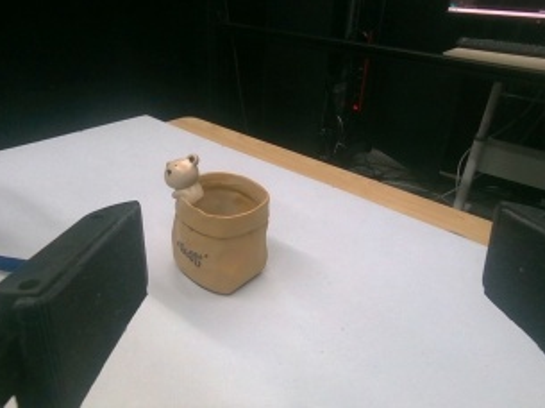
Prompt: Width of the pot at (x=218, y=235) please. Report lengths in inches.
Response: 3 in

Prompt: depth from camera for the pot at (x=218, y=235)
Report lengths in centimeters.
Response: 29 cm

